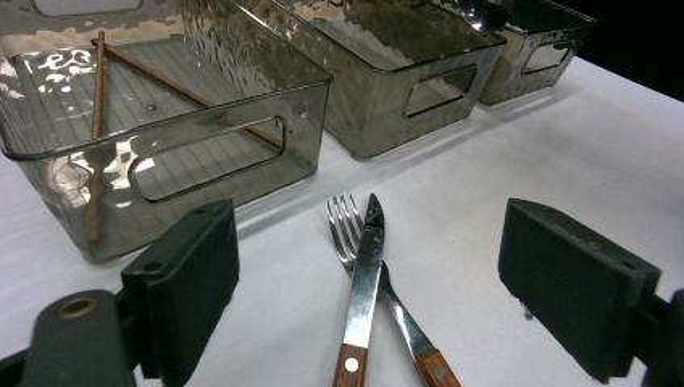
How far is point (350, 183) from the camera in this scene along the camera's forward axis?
25.8cm

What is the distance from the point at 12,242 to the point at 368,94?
0.221 m

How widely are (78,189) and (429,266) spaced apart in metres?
0.186

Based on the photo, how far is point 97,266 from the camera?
0.184m

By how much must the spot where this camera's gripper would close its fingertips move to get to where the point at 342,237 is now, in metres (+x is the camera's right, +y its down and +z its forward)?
(-0.009, 0.020, 0.106)

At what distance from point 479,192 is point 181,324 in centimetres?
24.9

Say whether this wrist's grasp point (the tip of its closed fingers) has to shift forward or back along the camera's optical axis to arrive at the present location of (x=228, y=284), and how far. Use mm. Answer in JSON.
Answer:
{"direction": "back", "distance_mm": 23}

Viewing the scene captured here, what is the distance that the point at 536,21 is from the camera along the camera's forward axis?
431mm

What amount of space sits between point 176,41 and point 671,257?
478 millimetres

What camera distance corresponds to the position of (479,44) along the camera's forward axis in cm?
31.4

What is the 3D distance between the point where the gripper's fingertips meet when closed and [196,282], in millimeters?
59

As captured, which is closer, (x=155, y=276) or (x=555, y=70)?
(x=155, y=276)

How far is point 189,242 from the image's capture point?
0.073 meters

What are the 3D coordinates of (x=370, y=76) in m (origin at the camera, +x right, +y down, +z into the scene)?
(0.018, -0.076, 0.226)

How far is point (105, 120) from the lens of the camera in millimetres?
264

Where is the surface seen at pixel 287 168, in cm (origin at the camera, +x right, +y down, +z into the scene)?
(-3.5, -1.7, 23.1)

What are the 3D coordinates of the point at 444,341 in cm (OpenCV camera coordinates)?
(5.4, 7.8, 18.4)

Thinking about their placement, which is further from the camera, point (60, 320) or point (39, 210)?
point (39, 210)

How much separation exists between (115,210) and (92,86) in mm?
189

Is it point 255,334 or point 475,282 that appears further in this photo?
point 475,282

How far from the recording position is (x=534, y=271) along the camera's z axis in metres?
0.087

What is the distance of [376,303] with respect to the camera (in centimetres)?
19.3

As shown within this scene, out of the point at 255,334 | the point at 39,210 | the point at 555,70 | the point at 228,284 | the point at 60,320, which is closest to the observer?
the point at 60,320

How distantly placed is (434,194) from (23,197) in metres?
0.265

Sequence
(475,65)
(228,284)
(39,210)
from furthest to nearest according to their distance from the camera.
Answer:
1. (475,65)
2. (39,210)
3. (228,284)

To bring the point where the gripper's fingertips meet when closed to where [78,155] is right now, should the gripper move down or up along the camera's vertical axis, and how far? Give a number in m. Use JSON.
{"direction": "up", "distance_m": 0.023}

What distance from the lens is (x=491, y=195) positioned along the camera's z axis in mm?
271
